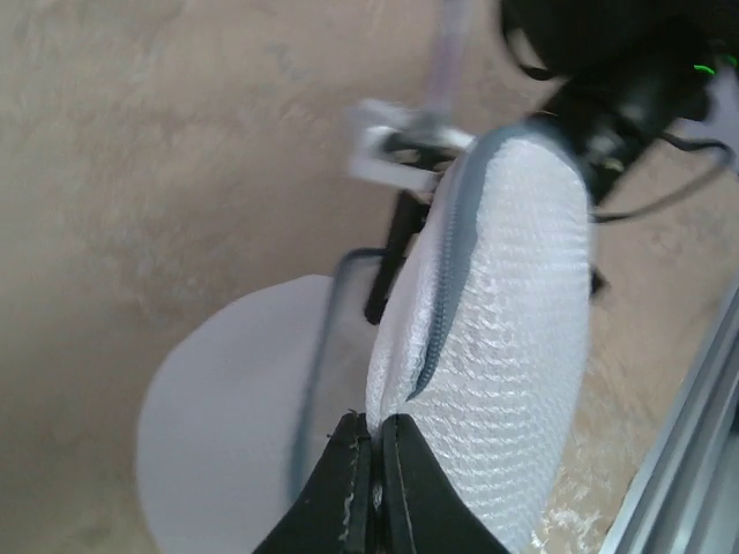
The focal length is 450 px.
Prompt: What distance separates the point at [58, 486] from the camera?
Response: 0.230 m.

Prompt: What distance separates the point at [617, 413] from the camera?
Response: 0.346 m.

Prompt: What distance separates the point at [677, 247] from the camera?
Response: 0.462 m.

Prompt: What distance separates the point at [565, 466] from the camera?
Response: 0.313 m.

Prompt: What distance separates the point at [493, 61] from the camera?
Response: 0.532 m.

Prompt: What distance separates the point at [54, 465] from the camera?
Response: 0.234 m.

